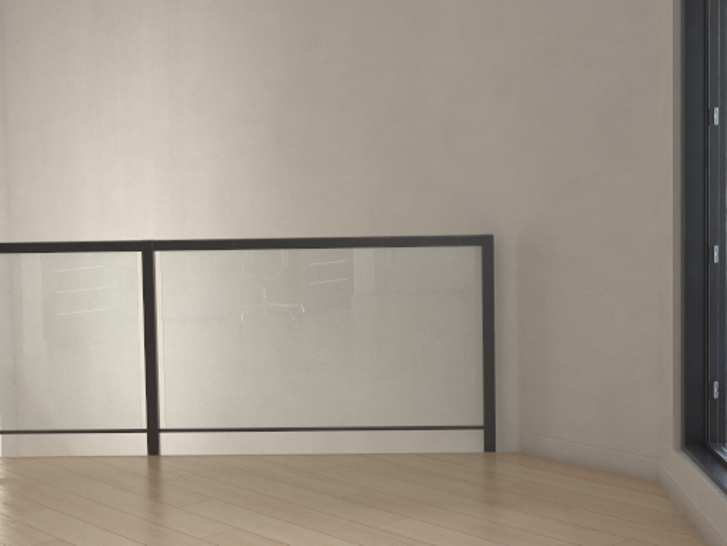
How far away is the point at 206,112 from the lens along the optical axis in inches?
289

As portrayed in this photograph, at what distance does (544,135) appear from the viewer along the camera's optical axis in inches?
221

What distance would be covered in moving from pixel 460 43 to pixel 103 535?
2769 mm

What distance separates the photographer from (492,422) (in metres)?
5.87

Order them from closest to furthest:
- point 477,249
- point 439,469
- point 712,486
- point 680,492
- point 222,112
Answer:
point 712,486, point 680,492, point 439,469, point 477,249, point 222,112

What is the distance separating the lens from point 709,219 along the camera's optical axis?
492 centimetres

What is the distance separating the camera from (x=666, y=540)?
15.0 ft

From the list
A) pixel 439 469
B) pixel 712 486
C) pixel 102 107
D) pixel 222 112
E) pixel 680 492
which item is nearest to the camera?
pixel 712 486

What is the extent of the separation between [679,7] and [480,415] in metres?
2.14

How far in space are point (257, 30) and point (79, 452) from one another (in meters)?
3.38

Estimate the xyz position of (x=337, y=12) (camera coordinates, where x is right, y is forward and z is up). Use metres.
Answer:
(-0.13, 6.49, 1.35)

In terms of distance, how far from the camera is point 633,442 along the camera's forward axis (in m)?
5.44

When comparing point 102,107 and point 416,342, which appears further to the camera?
point 102,107

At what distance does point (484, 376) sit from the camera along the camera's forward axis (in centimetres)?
585

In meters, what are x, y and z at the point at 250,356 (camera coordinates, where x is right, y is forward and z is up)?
(-0.52, 5.87, -0.39)

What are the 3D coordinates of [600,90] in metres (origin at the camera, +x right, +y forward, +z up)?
(1.01, 5.39, 0.77)

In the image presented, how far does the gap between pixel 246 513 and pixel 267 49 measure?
9.55ft

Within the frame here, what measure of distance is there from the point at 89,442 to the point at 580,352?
4.17 m

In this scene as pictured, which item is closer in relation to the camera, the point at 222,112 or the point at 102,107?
the point at 222,112

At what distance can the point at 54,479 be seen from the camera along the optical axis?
5.50 metres

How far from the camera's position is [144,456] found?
5.88m

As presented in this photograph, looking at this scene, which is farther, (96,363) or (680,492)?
(96,363)

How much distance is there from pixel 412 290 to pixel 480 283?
0.35 metres
